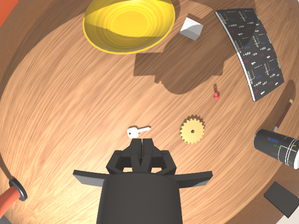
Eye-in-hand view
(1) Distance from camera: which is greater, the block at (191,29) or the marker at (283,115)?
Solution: The marker.
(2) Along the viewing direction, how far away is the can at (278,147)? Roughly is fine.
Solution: Around 0.16 meters.
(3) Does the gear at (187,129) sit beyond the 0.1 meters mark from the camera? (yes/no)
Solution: Yes.
